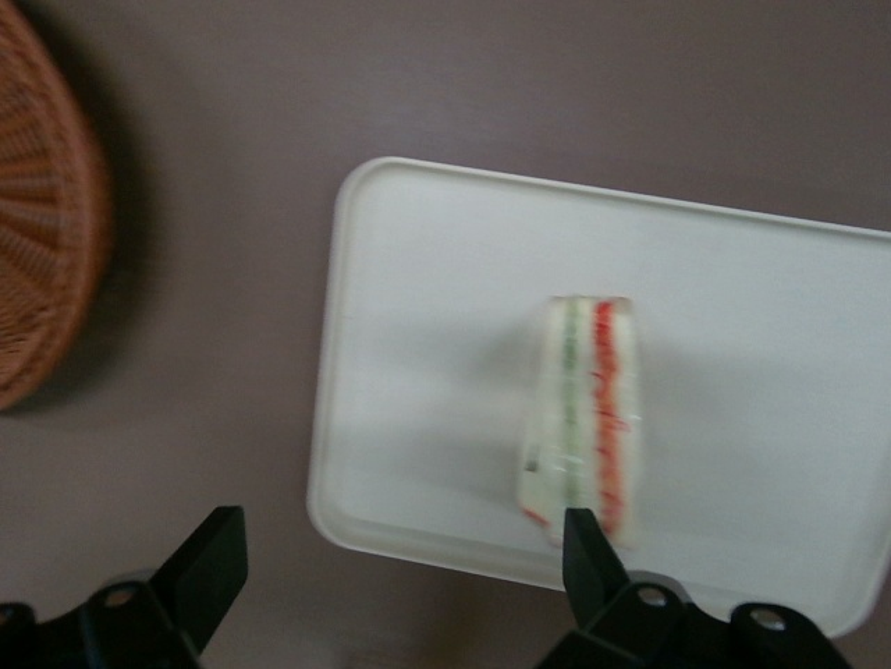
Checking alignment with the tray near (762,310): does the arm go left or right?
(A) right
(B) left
(A) right
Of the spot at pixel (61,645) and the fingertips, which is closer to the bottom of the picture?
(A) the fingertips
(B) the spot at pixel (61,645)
(B) the spot at pixel (61,645)
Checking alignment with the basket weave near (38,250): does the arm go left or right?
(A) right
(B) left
(B) left
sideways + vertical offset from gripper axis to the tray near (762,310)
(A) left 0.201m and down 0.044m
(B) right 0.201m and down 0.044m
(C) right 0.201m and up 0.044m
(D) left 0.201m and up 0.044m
(C) right 0.201m and up 0.044m
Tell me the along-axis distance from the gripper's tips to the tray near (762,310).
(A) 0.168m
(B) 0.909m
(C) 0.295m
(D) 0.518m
(A) 0.168m
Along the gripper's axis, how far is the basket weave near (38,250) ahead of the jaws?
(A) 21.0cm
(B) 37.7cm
(A) 21.0cm
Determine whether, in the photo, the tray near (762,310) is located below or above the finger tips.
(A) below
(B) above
(B) above
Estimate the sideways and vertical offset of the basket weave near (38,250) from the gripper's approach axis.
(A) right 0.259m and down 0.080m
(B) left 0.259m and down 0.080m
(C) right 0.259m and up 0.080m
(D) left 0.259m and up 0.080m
(D) left 0.259m and up 0.080m
